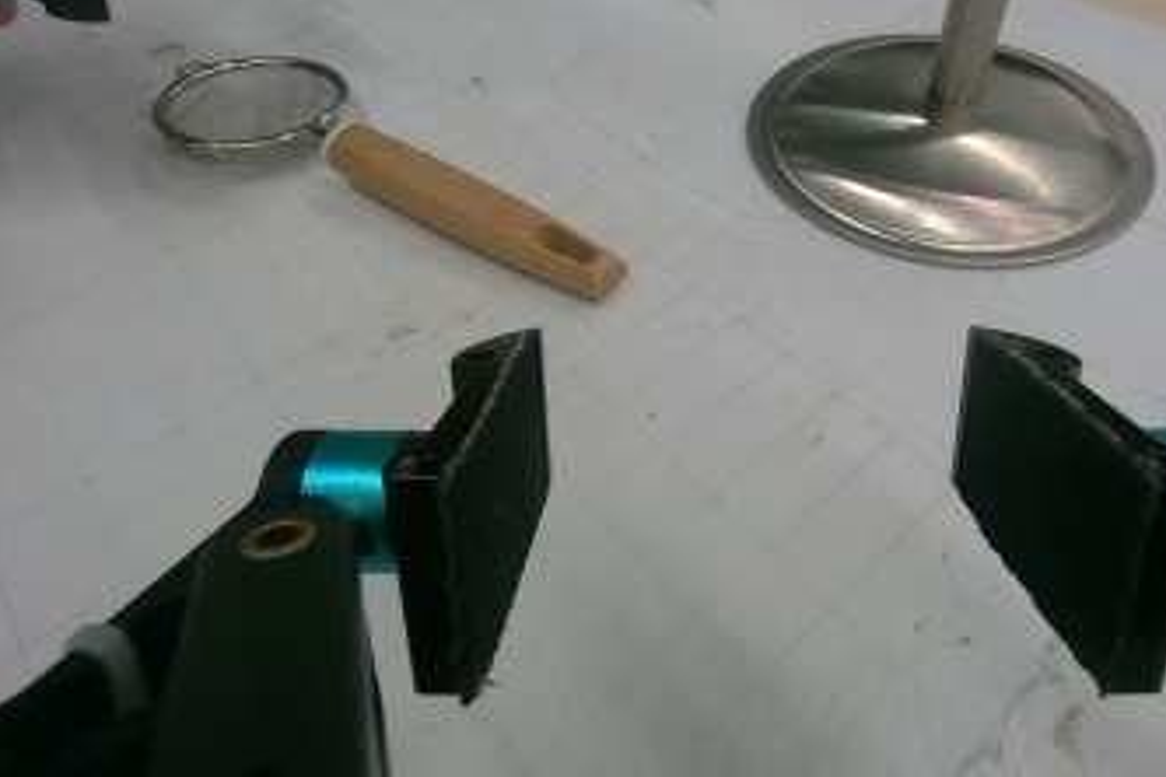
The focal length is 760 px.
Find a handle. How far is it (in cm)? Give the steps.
Location: (449, 201)
Endpoints: (459, 241), (487, 184)
Span in the image = √((487 − 459)² + (241 − 184)²) = 64 px
Physical span ≈ 2.1 cm
Distance from the camera = focal length × physical span / span in the image = 760 × 2.1 / 64 = 24.9 cm
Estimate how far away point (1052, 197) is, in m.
0.25
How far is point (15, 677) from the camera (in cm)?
16.7
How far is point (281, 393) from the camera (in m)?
0.22
